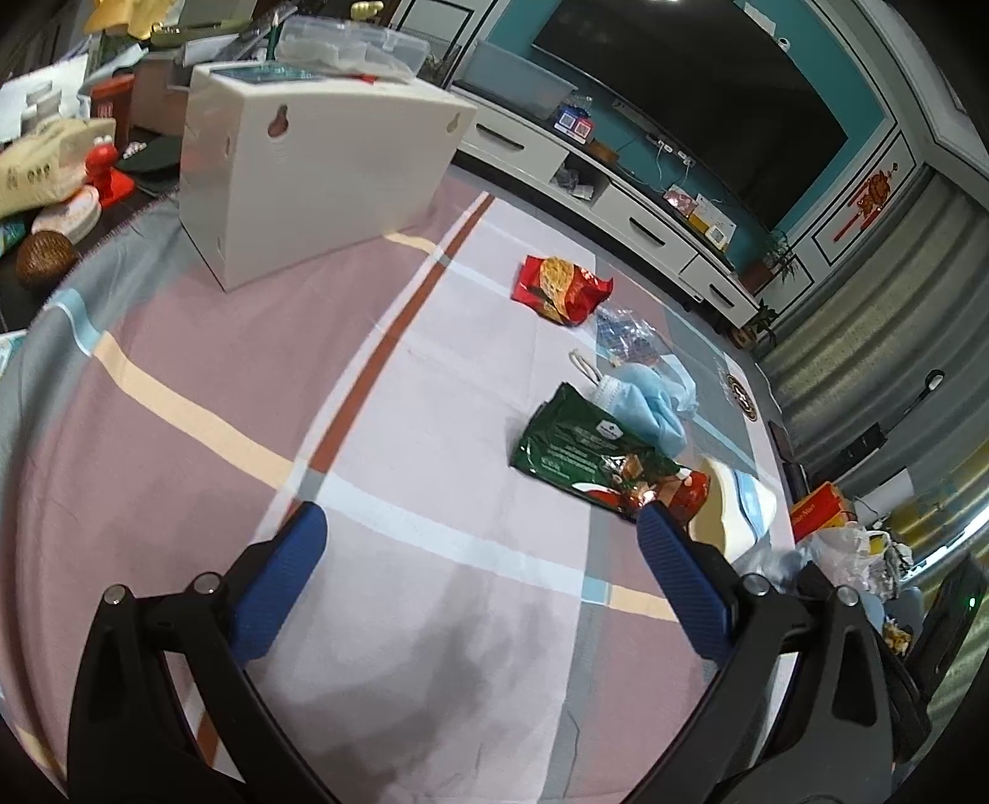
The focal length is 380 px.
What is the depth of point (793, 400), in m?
1.910
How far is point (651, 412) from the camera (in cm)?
21.4
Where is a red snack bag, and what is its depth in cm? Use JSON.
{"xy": [557, 289], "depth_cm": 31.0}
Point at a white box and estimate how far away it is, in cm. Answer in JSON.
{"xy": [362, 154], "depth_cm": 18.2}
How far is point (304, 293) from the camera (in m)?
0.206
